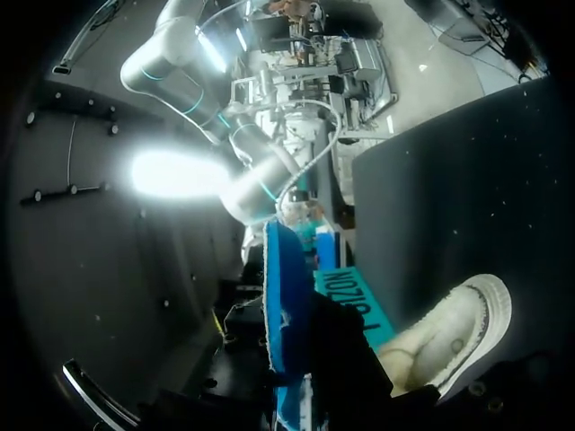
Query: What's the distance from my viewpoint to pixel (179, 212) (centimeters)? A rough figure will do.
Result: approx. 304 cm
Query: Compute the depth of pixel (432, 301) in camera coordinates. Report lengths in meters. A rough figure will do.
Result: approx. 0.20 m
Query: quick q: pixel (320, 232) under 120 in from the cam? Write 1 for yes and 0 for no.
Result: 1
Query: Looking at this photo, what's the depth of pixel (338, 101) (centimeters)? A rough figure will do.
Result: approx. 261 cm
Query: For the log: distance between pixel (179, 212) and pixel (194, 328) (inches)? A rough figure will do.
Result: approx. 89 in
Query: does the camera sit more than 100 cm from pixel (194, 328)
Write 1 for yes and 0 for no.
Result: 1
